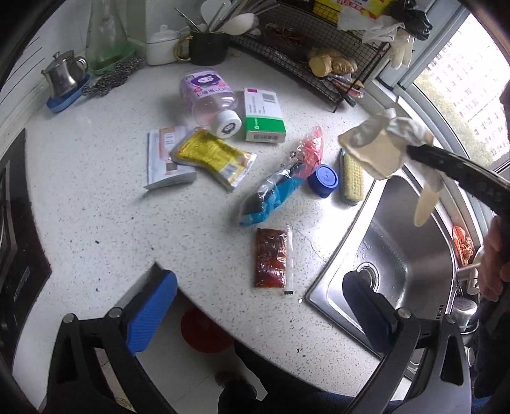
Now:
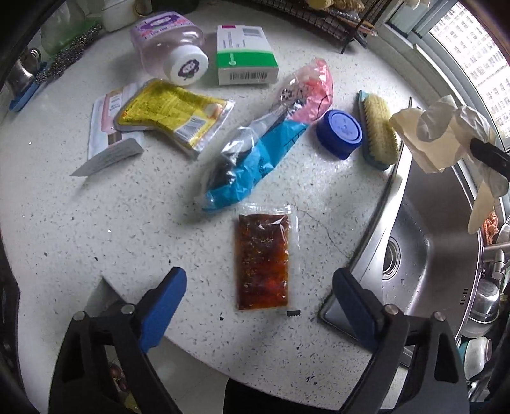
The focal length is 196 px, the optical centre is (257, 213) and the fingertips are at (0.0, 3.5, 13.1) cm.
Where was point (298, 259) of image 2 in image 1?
[292, 258]
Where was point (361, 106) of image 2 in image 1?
[341, 159]
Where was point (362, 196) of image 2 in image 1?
[336, 222]
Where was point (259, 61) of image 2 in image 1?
[273, 127]
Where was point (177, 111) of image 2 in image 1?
[219, 157]
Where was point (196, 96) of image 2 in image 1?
[232, 148]
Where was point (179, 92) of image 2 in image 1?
[219, 143]
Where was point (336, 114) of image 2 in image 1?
[321, 167]
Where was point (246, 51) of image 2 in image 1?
[265, 117]
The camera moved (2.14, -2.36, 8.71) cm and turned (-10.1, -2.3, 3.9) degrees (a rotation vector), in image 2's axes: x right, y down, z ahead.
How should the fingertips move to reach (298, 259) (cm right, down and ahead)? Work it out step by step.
Match in image 1: (292, 258)
Lens distortion: small
Without the rotation = (292, 258) rotated by (10.1, 2.3, -3.9) degrees = (301, 220)
Shift in y = 220 - 259 = -39 px
Pixels from centre = 220 - 213 = 7 px
Depth = (focal length * move down - pixels from centre * move ahead) / shift = (196 * (-2.36) - 7 * 8.71) / (-39) = (-462.56 - 60.97) / (-39) = -523.53 / (-39) = 13.4 cm
Right of the camera = (x - centre x) * depth / focal length = (298 - 257) * 13.4 / 196 = 2.8 cm
Down from the camera = (y - centre y) * depth / focal length = (259 - 213) * 13.4 / 196 = 3.1 cm
Offset = (right, down, depth) - fingertips = (2.8, 3.1, 13.4) - (0.0, 3.5, 13.1) = (2.8, -0.4, 0.3) cm
If I closed now, would that point be between the fingertips? maybe
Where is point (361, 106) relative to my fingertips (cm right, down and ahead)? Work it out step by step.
Match in image 1: (341, 159)
Lens distortion: too large to triangulate
Estimated depth ~ 17.7 cm
Right of the camera ~ 11.9 cm
Down from the camera ~ -12.3 cm
Offset = (right, down, depth) - fingertips = (11.9, -12.3, 17.7) - (0.0, 3.5, 13.1) = (11.9, -15.8, 4.6) cm
If I closed now, would that point be between the fingertips? no
